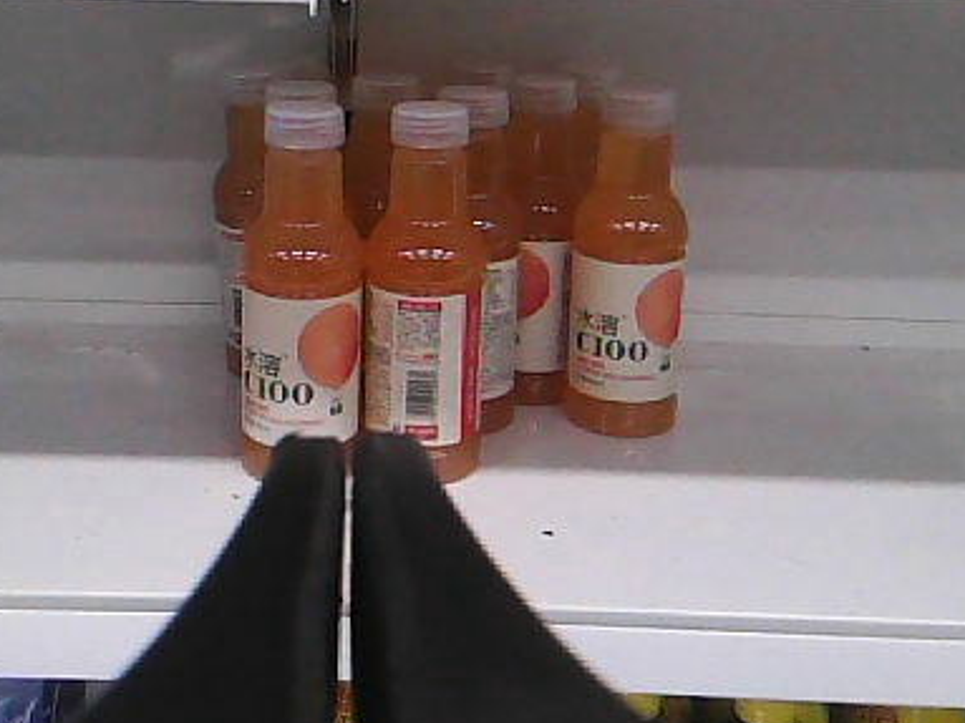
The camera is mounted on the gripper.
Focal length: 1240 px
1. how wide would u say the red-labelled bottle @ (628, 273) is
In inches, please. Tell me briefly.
From the image, the width of the red-labelled bottle @ (628, 273) is estimated at 2.4 inches.
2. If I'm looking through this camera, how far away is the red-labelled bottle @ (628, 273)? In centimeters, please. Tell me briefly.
The distance from the camera to the red-labelled bottle @ (628, 273) is 68.5 centimeters.
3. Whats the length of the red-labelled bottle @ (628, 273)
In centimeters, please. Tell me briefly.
In real life, the red-labelled bottle @ (628, 273) is about 19.5 centimeters long.
